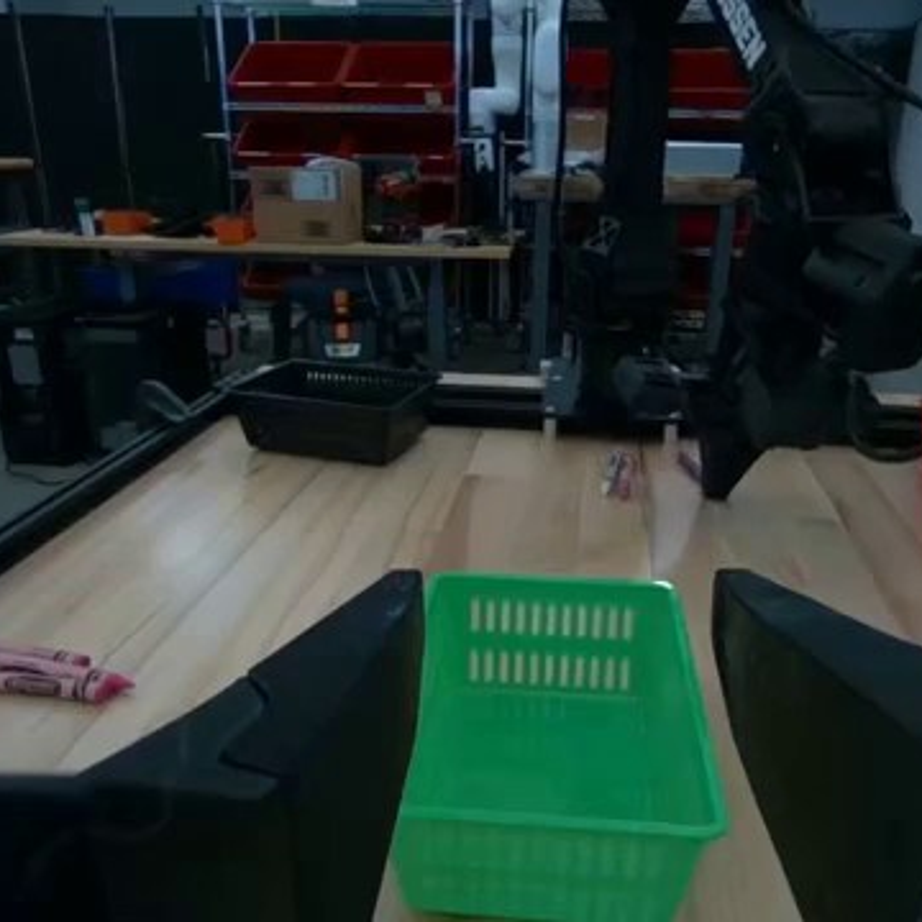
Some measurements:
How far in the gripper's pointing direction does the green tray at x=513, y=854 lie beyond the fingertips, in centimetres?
around 9.9 cm
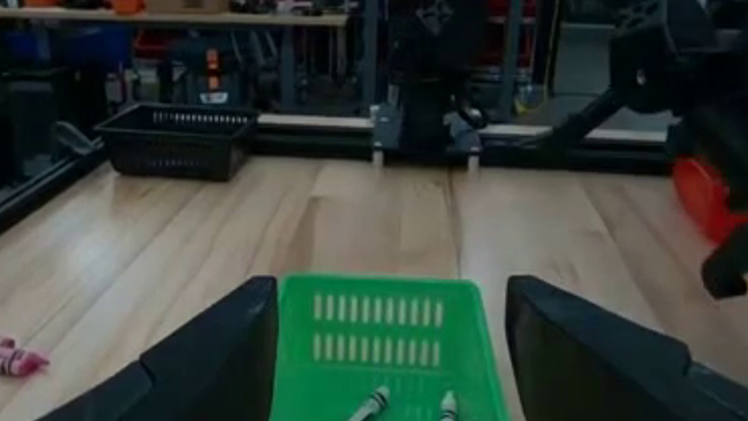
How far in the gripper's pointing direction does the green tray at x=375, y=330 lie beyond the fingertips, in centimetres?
around 23.1 cm
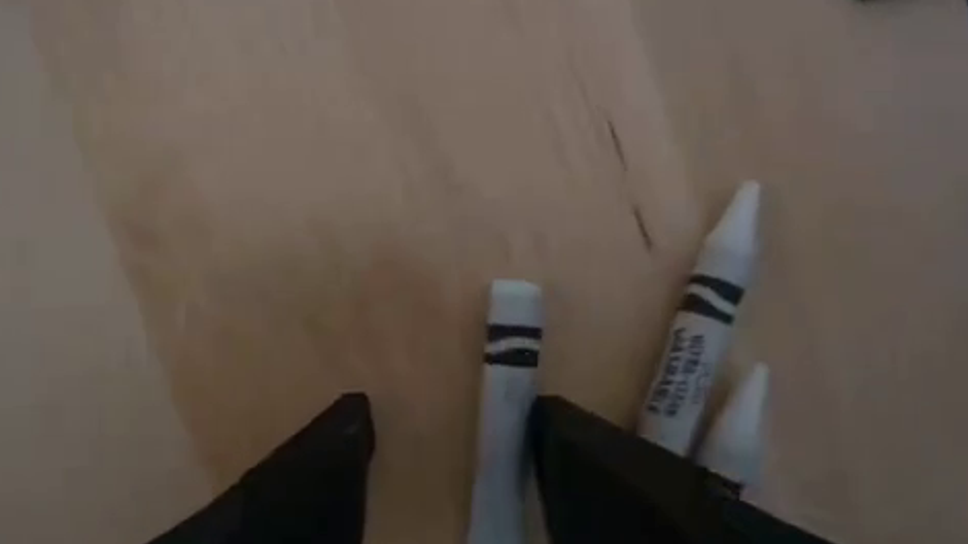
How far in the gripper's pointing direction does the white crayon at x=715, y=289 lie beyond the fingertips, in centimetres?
around 0.9 cm
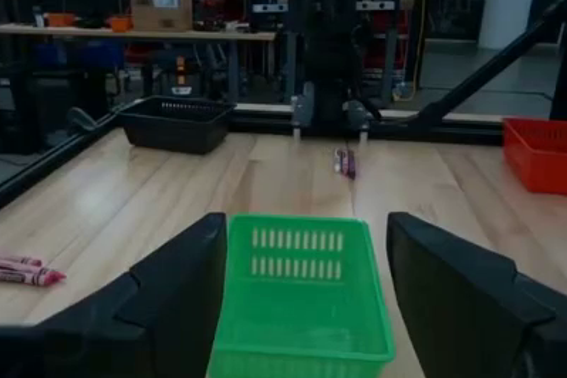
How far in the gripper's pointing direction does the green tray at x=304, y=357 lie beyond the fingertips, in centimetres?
around 9.5 cm
